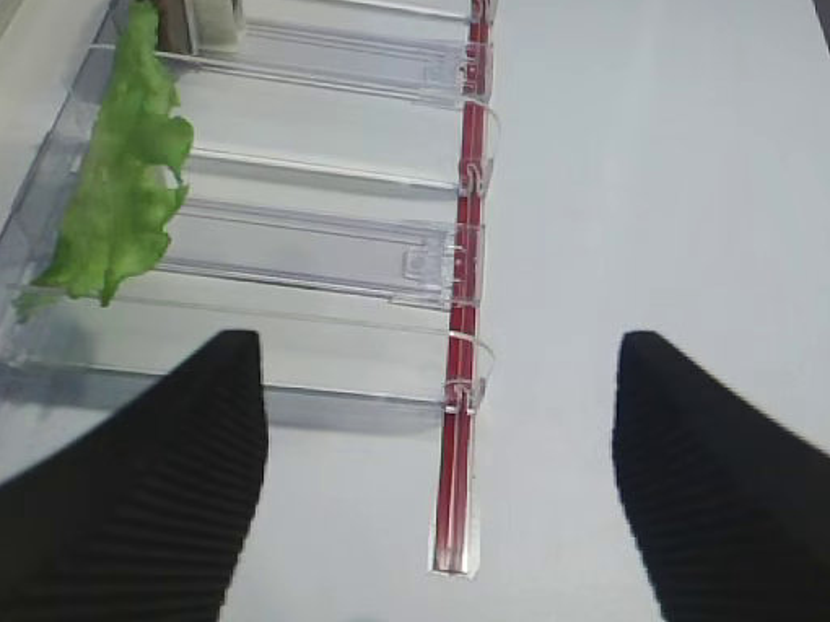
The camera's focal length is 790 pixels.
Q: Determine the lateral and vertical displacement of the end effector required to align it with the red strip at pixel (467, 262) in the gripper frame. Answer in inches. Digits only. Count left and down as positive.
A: (-0.4, 3.1)
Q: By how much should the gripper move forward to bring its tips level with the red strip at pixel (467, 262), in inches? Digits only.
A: 7.9
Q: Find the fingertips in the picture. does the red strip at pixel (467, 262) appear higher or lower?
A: higher
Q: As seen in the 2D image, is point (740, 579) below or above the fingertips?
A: below
